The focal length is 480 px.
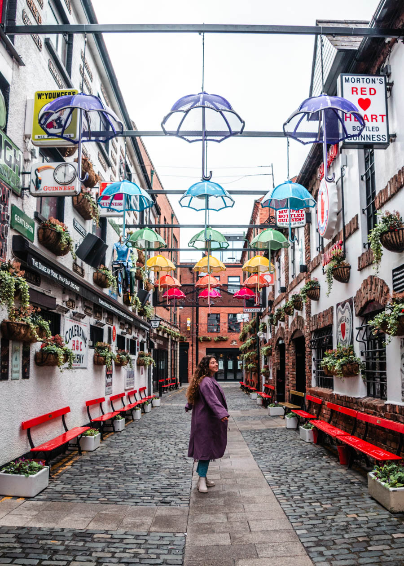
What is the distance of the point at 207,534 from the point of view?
485 cm

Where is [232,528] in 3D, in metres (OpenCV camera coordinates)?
(0.32, 2.55, 5.00)

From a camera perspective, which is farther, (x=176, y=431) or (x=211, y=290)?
(x=211, y=290)

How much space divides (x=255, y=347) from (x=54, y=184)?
20.4 m

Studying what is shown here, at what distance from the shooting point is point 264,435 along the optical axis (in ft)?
37.6

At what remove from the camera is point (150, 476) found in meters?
7.38

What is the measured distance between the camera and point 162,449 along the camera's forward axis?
9664mm

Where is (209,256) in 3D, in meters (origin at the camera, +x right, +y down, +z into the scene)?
(0.24, -0.79, 14.48)

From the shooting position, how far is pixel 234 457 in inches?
355

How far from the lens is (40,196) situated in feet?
24.3

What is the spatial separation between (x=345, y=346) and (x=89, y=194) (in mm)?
6252

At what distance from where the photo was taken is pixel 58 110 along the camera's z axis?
6578 millimetres

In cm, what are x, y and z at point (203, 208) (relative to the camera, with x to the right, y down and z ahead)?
(3, -180, 1164)

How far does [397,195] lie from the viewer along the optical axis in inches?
269

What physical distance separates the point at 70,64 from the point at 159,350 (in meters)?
20.1

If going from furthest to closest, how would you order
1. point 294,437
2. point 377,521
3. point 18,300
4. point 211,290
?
point 211,290, point 294,437, point 18,300, point 377,521

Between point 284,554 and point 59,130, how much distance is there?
20.9ft

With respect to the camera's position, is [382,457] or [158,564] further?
[382,457]

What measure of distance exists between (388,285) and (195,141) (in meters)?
3.78

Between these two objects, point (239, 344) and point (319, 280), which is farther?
point (239, 344)

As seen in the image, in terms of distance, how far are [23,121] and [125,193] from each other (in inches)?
102

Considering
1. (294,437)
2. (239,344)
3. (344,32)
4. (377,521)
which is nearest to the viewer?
(377,521)

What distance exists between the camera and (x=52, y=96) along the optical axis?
7461 mm
